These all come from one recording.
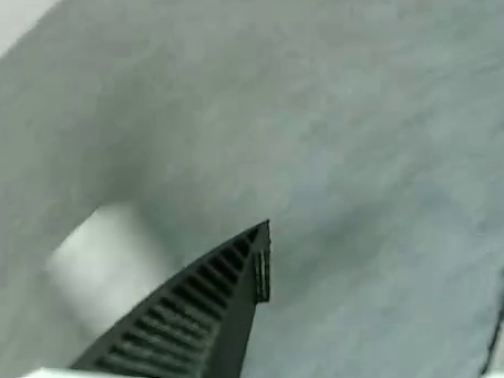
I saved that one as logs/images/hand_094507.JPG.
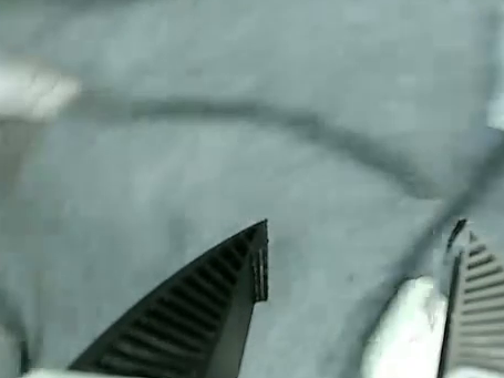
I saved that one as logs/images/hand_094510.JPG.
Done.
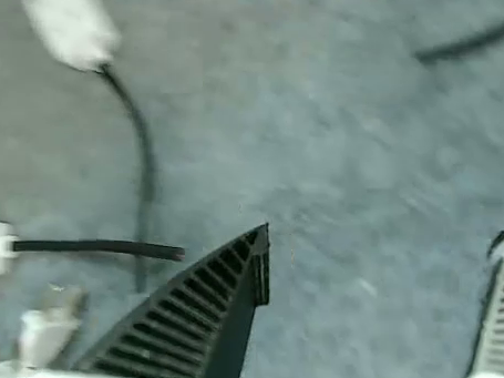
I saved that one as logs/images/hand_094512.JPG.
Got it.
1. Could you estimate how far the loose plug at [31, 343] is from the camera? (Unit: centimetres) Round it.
23
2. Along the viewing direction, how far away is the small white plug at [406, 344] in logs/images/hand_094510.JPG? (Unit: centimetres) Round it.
19
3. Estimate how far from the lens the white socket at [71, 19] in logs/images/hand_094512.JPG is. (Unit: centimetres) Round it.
26
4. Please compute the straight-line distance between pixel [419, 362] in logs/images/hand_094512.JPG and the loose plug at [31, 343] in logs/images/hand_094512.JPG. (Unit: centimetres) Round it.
16
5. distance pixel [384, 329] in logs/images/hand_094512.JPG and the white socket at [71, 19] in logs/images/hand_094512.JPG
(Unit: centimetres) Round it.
21
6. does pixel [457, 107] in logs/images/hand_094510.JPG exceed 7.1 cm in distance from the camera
yes
